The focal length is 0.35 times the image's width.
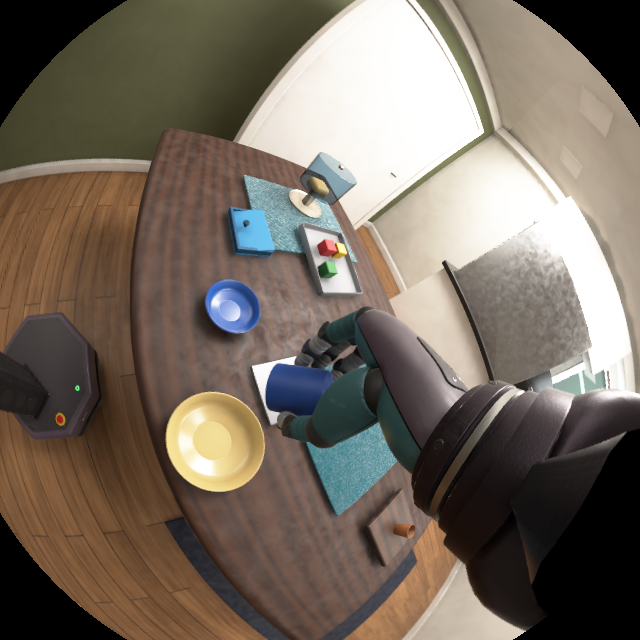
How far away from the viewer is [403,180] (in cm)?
192.9

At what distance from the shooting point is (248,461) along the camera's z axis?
351mm

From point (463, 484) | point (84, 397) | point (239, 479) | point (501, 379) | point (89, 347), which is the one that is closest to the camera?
point (463, 484)

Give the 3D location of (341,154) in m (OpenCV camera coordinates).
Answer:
(0.172, -1.326, 1.461)

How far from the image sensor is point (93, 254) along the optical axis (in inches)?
32.04

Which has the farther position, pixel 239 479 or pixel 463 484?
pixel 239 479

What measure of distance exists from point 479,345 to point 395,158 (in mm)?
1913

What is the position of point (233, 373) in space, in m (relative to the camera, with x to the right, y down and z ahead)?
(-0.180, 0.111, 0.437)

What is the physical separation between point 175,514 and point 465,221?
3.835m

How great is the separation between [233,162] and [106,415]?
1.272 meters

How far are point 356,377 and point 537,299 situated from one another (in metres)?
2.339

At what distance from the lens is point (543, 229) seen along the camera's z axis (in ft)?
3.967

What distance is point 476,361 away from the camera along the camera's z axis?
184.2 centimetres

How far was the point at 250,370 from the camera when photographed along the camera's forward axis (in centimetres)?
46.5

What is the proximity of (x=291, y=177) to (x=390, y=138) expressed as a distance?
1.155 meters

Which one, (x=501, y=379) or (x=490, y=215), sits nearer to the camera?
(x=501, y=379)

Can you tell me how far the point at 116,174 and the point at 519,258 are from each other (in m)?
3.576

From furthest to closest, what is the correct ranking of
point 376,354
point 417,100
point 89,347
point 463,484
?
point 417,100
point 89,347
point 376,354
point 463,484

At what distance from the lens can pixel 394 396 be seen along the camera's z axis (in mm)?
80

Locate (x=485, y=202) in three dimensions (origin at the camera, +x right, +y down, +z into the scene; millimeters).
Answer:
(2139, -1519, 2077)

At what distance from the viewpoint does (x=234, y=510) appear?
0.302 metres

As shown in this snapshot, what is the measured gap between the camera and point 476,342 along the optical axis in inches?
72.41

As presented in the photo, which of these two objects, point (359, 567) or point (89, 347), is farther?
point (89, 347)
